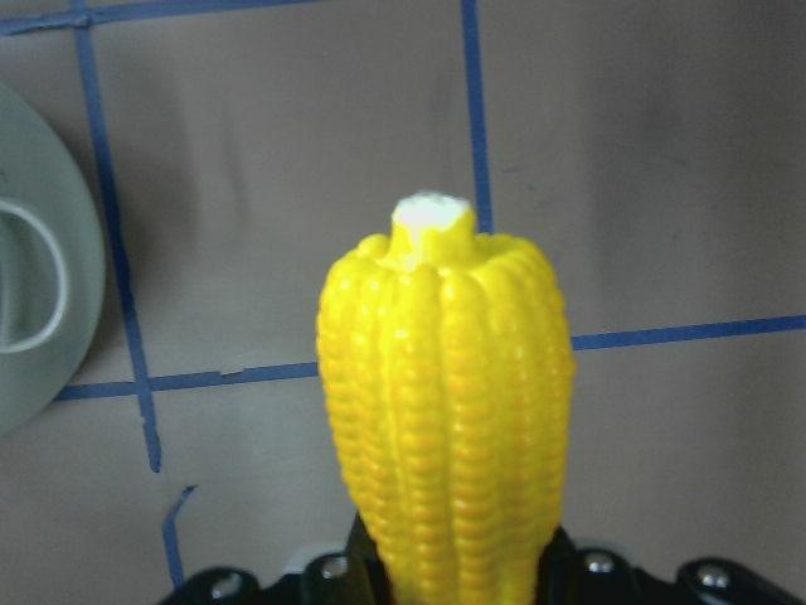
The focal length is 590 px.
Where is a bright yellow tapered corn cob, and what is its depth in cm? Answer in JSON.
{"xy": [446, 362], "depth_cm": 9.8}
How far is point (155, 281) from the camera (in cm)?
38.9
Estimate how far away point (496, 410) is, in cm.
10.1
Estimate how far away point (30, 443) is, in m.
0.41
